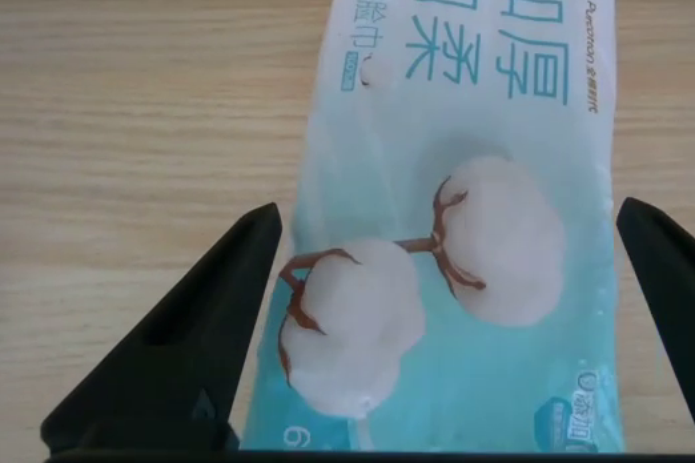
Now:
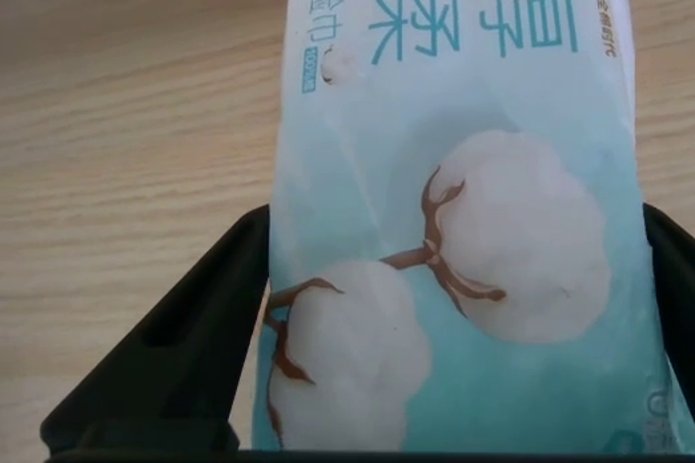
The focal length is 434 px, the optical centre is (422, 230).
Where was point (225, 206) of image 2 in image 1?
[211, 136]
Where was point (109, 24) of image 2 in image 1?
out of view
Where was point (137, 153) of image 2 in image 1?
[128, 71]
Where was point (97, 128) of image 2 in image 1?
[88, 39]
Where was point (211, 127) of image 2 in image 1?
[205, 60]
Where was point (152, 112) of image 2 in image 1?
[147, 35]
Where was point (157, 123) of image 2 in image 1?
[152, 46]
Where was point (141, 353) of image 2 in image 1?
on the gripper
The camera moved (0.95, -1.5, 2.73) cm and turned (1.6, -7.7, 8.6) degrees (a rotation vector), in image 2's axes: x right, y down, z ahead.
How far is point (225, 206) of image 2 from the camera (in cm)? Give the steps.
In image 1: (211, 136)
Lens distortion: small
Corrected for the turn = (211, 136) rotated by (-1.6, 7.7, -8.6) degrees = (270, 180)
Disparity in x = 270 - 225 = 45 px
Pixels from centre = 270 - 422 = -152 px
Depth = (focal length * move right - pixels from centre * move ahead) / disparity = (434 * 0.95 - (-152) * 2.73) / 45 = (412.3 - (-414.96)) / 45 = 827.26 / 45 = 18.4 cm
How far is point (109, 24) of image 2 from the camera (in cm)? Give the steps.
In image 1: out of view, so can't triangulate
Depth ≈ 21.7 cm
